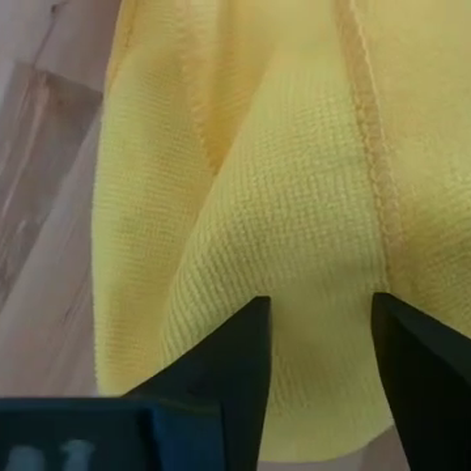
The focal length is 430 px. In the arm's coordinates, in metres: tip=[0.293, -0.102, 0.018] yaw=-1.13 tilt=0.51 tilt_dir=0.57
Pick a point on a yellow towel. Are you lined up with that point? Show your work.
Yellow towel: pixel (425, 149)
Spot straight below the gripper: (319, 313)
Error right in the picture ≈ 0.028 m
Error up in the picture ≈ 0.040 m
Picture right, in the arm's axes = (cos(yaw), sin(yaw)) = (cos(-1.13), sin(-1.13)) = (0.427, -0.904)
Picture up, in the arm's axes = (-sin(yaw), cos(yaw)) = (0.904, 0.427)
Move = error right × picture right + error up × picture up = 0.028 × (0.427, -0.904) + 0.040 × (0.904, 0.427) = (0.048, -0.008) m
Goal = tip + move = (0.293, -0.102) + (0.048, -0.008) = (0.341, -0.110) m
Length of the move = √(0.048² + (-0.008)²) = 0.049 m
Lined up (within 0.02 m)? 0.049 ≥ 0.02, so no
